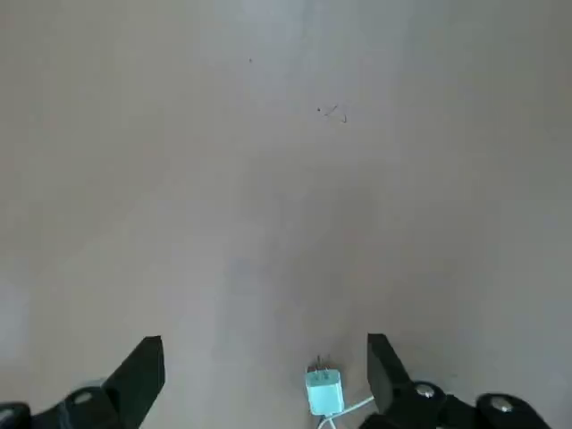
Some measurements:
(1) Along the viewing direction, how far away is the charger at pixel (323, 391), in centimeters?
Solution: 40.9 centimeters
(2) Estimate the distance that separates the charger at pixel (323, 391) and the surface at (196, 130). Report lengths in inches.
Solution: 13.1 inches
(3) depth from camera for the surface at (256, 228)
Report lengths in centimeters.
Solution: 38.3 centimeters
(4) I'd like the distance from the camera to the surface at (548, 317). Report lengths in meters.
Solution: 0.408 meters
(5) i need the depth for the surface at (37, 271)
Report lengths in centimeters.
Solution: 40.3 centimeters
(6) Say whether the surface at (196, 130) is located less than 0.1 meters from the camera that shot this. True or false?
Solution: false
